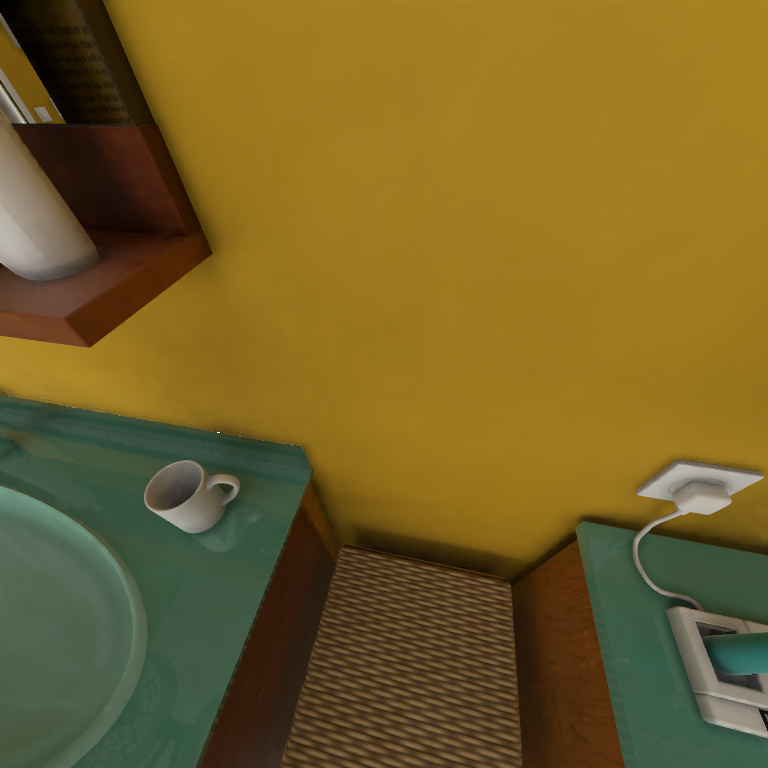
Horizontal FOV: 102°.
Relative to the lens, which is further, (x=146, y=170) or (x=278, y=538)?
(x=278, y=538)

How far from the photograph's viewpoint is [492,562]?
0.750 metres

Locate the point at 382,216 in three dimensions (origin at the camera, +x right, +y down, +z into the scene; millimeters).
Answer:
(-1, -124, 229)

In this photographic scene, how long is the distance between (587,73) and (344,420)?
0.382 meters

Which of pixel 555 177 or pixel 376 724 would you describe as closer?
pixel 555 177

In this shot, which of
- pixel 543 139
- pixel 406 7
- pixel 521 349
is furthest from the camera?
pixel 521 349

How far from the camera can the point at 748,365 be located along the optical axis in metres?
0.255

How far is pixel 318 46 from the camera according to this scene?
0.171 m

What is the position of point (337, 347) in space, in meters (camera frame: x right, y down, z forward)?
(-0.050, -0.040, 0.335)

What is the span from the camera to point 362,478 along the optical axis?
0.558m

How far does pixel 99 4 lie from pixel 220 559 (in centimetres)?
56.6

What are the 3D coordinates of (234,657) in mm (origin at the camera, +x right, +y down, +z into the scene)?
(-188, 344, 387)

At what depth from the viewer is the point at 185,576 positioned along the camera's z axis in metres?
0.449

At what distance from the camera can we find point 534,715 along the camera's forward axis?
1.870 ft

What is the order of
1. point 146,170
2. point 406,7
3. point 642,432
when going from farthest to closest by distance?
point 642,432 > point 146,170 > point 406,7

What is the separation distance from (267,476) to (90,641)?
33.8 centimetres

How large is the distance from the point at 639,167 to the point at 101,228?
399 mm

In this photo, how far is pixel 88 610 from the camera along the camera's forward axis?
1.631 ft

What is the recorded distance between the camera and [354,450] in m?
0.490

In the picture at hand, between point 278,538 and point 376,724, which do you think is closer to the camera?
point 278,538

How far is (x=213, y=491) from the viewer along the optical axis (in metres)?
0.476

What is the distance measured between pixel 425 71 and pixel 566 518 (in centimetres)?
59.3

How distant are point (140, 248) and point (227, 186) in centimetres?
8.3
